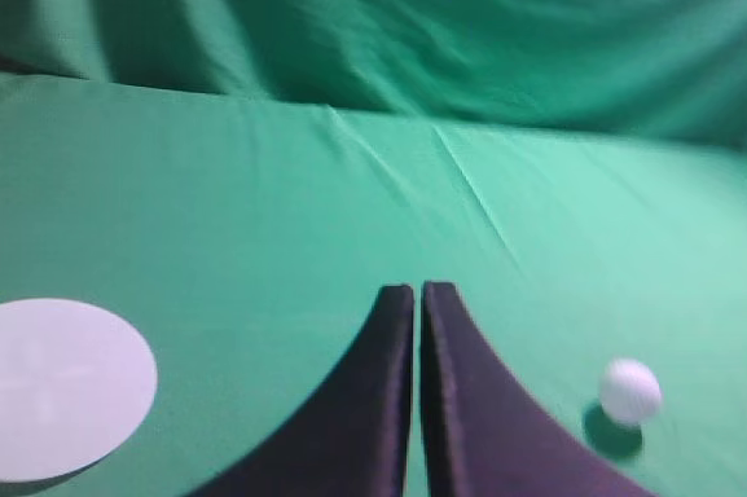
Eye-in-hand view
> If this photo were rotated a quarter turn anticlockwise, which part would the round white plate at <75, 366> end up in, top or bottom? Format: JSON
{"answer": "bottom"}
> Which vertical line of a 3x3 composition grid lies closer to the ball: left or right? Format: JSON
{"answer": "right"}
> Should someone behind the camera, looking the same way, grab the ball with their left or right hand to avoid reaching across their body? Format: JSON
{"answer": "right"}
